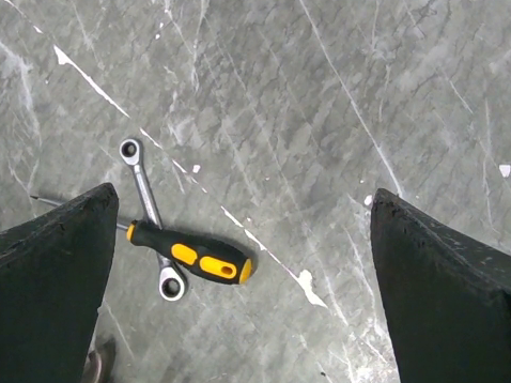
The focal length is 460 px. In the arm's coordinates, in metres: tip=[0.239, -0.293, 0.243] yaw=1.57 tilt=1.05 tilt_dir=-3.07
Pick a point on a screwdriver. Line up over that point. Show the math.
Screwdriver: pixel (205, 255)
Going straight down, the gripper lands at: (292, 207)
Gap right in the picture ≈ -0.064 m
Gap up in the picture ≈ -0.037 m
Picture right, in the arm's axes = (cos(yaw), sin(yaw)) = (cos(1.57), sin(1.57)) = (0.001, 1.000)
Picture up, in the arm's axes = (-sin(yaw), cos(yaw)) = (-1.000, 0.001)
Move = gap right × picture right + gap up × picture up = -0.064 × (0.001, 1.000) + (-0.037) × (-1.000, 0.001) = (0.037, -0.064) m
Target = tip + move = (0.239, -0.293) + (0.037, -0.064) = (0.276, -0.357) m
Length of the move = √(0.037² + (-0.064)²) = 0.074 m
Lined up already (within 0.02 m)? 0.074 ≥ 0.02, so no
